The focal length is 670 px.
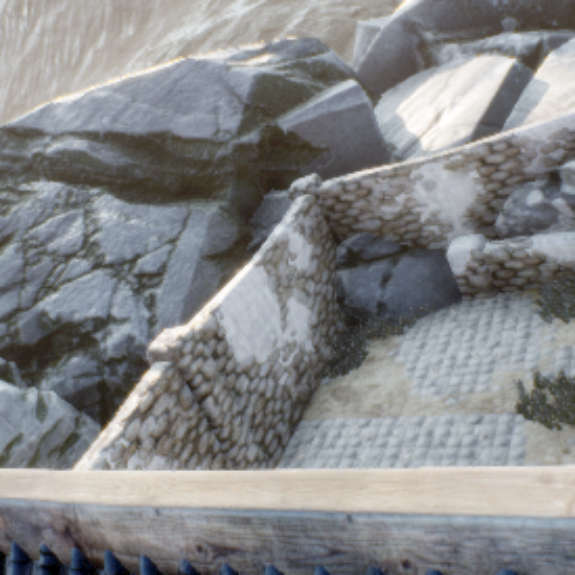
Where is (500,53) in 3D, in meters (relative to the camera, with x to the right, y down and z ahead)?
(6.10, -6.84, 19.08)

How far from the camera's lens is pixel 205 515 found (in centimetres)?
221

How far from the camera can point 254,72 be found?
60.6 feet

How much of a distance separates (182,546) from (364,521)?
2.44 ft

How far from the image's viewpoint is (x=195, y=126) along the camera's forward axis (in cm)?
1767

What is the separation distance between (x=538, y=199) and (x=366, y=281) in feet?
12.9

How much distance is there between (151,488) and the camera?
2.43m

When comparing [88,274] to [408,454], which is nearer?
[408,454]

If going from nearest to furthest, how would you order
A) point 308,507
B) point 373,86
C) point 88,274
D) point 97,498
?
point 308,507, point 97,498, point 88,274, point 373,86

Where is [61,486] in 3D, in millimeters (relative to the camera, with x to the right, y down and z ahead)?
(-895, 760, 2681)

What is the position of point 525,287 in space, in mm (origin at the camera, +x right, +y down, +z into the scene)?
(4737, -97, 13969)

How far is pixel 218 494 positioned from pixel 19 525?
1.09 metres

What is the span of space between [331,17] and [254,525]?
38.1 m

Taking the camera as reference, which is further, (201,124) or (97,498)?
(201,124)

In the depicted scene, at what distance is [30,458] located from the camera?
12.5 m

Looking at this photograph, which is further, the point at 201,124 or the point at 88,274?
the point at 201,124

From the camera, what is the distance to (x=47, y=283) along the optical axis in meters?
15.6

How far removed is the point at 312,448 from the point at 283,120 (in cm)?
858

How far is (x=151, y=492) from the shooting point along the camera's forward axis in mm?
2403

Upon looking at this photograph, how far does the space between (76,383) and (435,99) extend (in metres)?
11.9

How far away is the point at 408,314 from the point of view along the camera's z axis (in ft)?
48.4

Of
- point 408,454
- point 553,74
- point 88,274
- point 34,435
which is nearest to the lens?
point 408,454

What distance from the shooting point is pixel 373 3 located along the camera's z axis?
3803cm
